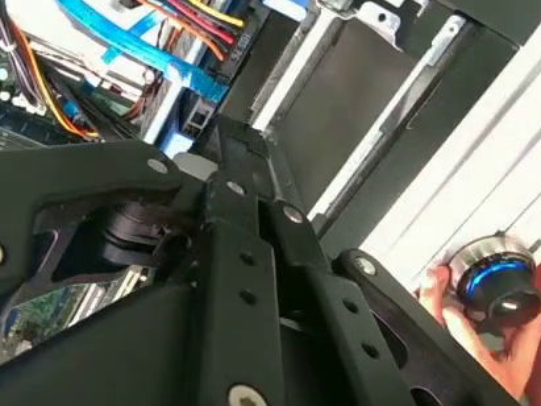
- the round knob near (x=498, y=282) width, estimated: 6.5 centimeters.
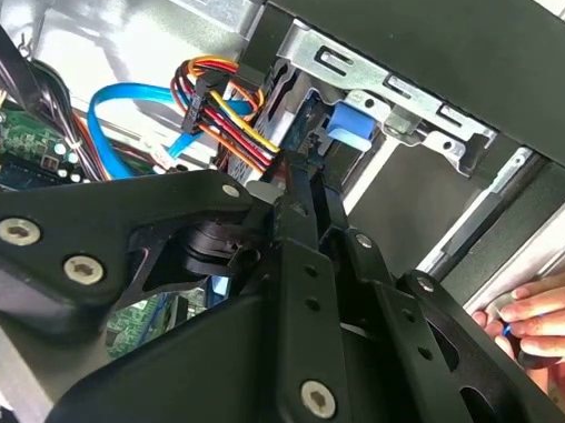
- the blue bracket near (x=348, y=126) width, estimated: 1.7 centimeters.
